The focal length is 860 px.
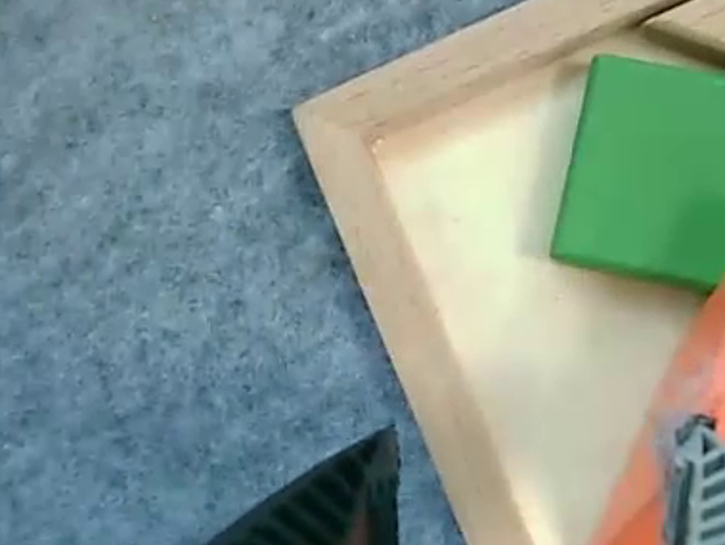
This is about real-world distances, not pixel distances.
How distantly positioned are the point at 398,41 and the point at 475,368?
0.06 metres

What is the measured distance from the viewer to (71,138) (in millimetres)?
174

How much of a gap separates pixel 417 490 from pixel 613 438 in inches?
1.43

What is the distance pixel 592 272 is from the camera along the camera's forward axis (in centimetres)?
14.8

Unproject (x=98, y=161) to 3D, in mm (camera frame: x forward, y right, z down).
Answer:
(172, -50, -21)

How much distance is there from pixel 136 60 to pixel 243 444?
2.97 inches

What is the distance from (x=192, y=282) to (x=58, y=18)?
5.7 centimetres

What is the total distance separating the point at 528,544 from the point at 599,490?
1.5 centimetres

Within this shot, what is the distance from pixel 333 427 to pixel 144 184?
0.06 meters

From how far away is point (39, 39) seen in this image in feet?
0.58

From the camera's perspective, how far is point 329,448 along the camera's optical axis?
159mm

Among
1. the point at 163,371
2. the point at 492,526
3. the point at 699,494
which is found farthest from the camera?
the point at 163,371

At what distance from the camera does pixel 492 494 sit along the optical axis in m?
0.14

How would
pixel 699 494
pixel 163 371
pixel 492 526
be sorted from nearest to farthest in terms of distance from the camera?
pixel 699 494 → pixel 492 526 → pixel 163 371

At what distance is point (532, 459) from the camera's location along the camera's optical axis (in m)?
0.15

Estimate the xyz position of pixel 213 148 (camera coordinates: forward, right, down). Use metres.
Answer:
(0.167, -0.028, -0.023)

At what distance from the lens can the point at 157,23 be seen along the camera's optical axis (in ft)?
0.56

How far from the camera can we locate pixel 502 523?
0.474ft

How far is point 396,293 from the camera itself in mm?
151

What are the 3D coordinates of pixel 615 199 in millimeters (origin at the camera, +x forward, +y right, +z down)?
(140, 42, -12)

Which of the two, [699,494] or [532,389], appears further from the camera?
[532,389]

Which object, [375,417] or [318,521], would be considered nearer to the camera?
[318,521]
